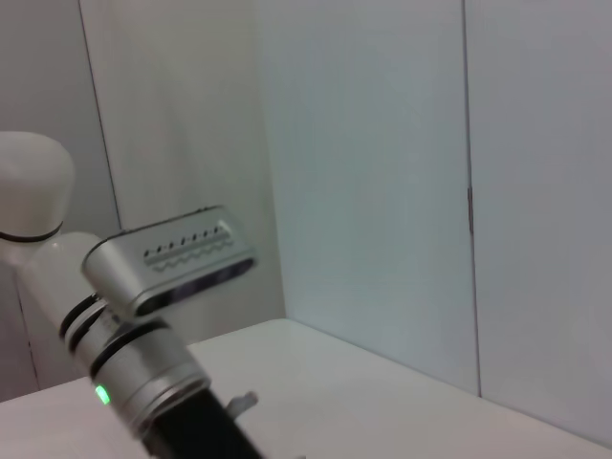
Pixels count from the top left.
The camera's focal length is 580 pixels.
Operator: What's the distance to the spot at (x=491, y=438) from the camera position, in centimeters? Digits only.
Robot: 54.1
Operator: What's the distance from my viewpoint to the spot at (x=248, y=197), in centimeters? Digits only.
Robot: 129.3
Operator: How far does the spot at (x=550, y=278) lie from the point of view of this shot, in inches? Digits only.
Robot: 20.5
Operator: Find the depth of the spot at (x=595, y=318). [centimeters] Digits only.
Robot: 49.3
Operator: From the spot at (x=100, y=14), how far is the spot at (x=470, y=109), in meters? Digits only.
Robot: 1.600
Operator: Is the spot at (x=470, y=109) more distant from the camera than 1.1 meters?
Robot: no
